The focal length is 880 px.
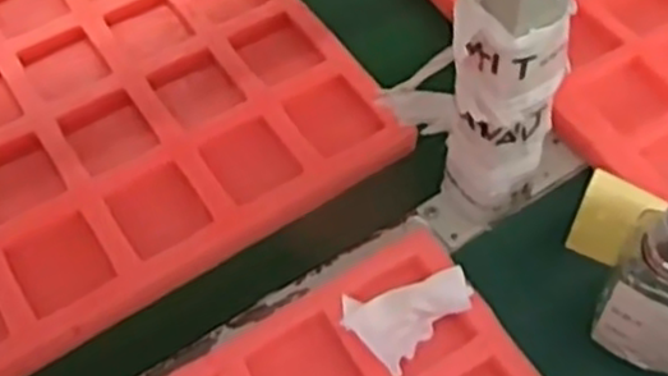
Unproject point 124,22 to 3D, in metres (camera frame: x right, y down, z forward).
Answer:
(-0.164, -0.130, 0.690)

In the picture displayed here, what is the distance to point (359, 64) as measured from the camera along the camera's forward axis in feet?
2.124

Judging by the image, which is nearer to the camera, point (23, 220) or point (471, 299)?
point (471, 299)

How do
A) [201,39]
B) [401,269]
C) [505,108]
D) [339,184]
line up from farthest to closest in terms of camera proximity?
[201,39], [339,184], [401,269], [505,108]

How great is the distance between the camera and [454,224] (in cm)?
59.0

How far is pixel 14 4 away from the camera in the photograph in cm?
70.1

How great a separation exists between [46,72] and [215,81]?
0.127m

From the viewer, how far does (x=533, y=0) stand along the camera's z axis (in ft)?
1.394

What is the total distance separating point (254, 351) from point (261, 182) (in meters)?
0.122

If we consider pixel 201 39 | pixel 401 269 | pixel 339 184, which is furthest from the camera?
pixel 201 39

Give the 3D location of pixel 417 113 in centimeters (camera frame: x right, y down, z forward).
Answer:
(5.4, -4.9, 57.0)

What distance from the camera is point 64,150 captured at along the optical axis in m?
0.619

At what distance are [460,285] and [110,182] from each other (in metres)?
0.245

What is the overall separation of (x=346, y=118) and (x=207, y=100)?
0.102m

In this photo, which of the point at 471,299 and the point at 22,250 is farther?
the point at 22,250

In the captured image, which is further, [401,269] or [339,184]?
[339,184]

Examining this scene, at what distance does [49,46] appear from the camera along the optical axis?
0.675 meters

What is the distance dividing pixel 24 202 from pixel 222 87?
0.509ft

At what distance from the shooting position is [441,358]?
0.520 metres

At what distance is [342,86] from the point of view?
2.103 ft

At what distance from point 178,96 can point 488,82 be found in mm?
258

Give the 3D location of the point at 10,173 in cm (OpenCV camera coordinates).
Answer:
(-21.9, -1.1, 61.3)

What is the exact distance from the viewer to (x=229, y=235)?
585 millimetres
